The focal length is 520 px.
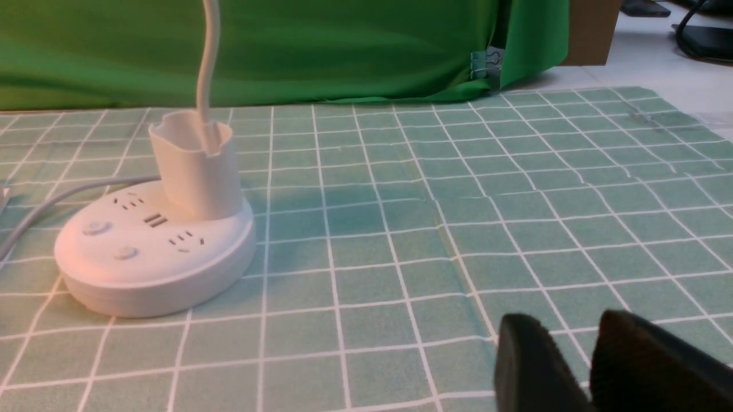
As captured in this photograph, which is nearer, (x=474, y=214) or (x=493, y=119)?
(x=474, y=214)

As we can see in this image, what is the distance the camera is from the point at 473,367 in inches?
11.85

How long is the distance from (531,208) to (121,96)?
1.495 feet

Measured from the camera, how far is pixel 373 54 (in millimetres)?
597

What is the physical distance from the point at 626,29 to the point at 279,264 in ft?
2.553

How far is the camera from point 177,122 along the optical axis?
1.266 ft

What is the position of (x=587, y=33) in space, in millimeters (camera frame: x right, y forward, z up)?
(288, 715, 249)

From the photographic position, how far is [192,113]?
0.386 m

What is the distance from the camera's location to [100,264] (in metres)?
0.335

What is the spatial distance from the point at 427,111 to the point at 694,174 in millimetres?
275

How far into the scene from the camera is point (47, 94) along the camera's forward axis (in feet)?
1.875

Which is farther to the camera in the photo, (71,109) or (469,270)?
(71,109)

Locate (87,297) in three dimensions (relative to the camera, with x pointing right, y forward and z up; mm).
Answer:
(-185, 334, -53)

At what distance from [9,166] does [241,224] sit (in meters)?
0.275

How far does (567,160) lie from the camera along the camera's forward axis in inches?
19.88

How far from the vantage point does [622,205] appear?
44.2 centimetres

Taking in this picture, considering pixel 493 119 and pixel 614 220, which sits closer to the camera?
pixel 614 220

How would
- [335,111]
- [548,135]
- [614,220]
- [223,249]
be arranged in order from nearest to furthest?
[223,249], [614,220], [548,135], [335,111]

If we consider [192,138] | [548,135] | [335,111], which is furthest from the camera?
[335,111]

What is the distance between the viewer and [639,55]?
76.8cm

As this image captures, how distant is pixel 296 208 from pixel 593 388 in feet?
1.134

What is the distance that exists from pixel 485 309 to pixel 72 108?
0.517m

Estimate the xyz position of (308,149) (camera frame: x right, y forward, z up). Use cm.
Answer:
(-6.9, 52.2, 6.7)
